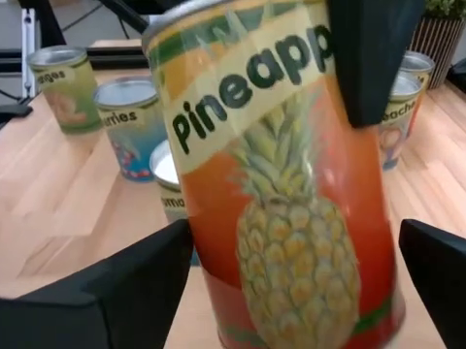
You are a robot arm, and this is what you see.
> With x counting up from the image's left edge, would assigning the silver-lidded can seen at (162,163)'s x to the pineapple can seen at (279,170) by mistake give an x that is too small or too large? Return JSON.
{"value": "too small"}
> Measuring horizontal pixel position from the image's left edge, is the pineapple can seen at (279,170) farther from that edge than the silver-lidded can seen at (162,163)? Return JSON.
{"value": "yes"}
